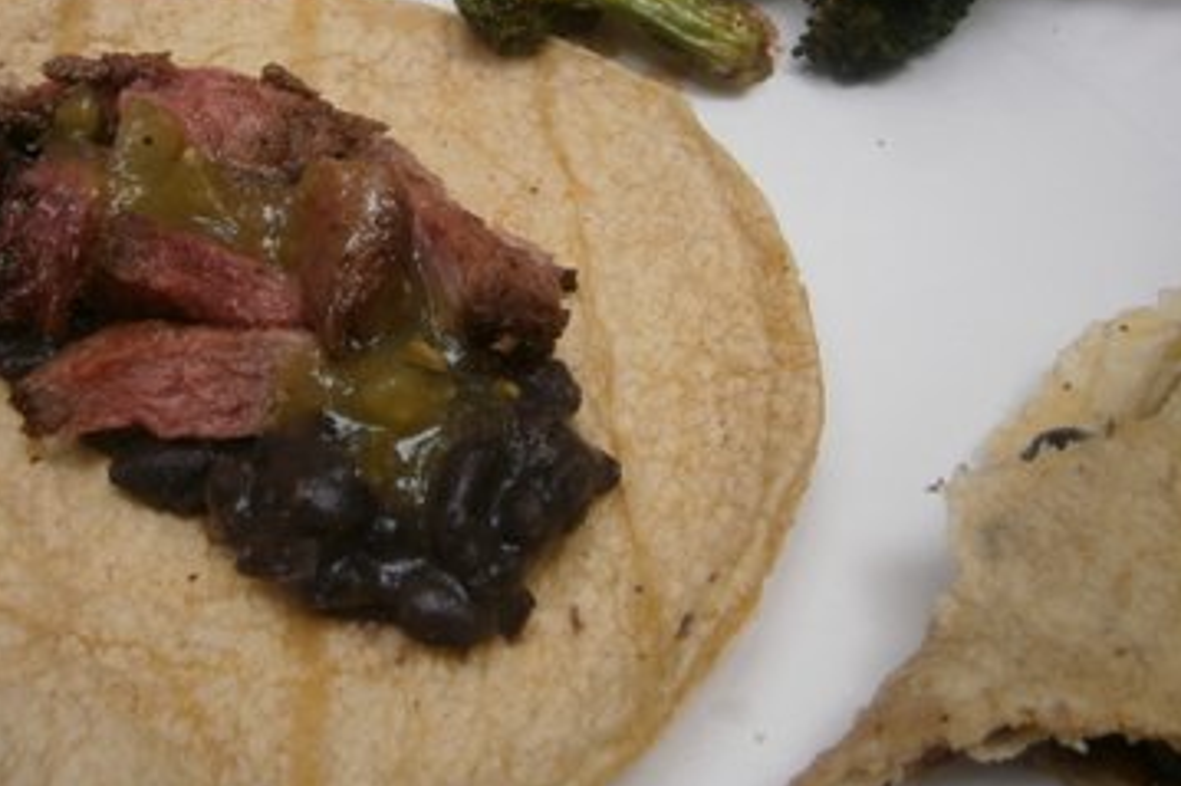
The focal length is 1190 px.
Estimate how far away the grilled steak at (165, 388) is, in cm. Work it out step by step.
Opposite edges: (23, 378), (303, 384)
True size ≈ 3.0 cm
Size in pixels = √((303 − 23)² + (384 − 378)²) = 280 px
Distance from the camera = focal length × true size ÷ size in pixels = 1190 × 3.0 ÷ 280 = 12.8 cm
